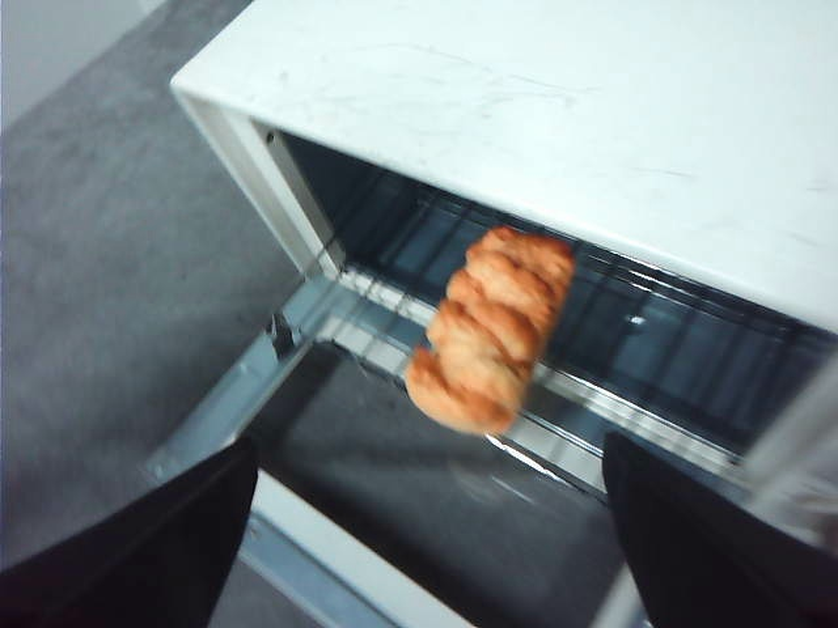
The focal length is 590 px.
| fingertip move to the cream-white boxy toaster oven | Right 7.5 centimetres / up 5.6 centimetres / forward 9.9 centimetres. |
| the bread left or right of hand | Right. |
